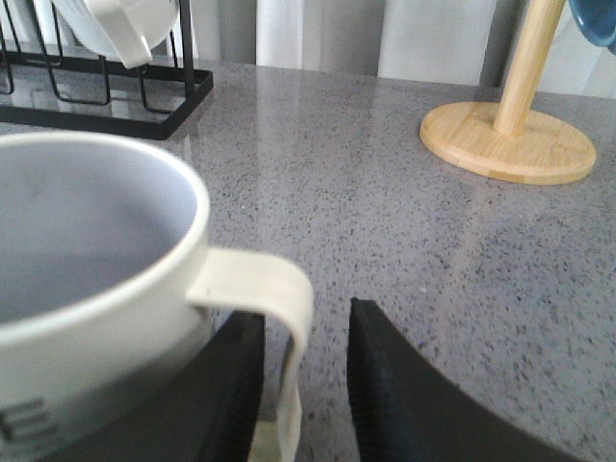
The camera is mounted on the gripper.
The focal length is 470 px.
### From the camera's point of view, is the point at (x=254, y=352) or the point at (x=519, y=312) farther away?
the point at (x=519, y=312)

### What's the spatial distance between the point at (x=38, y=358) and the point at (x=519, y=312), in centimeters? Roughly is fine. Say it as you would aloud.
twenty centimetres

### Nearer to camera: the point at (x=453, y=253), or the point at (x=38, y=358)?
the point at (x=38, y=358)

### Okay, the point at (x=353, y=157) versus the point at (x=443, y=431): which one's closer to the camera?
the point at (x=443, y=431)

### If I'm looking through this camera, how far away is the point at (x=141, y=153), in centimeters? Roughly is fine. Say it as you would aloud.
thirteen centimetres

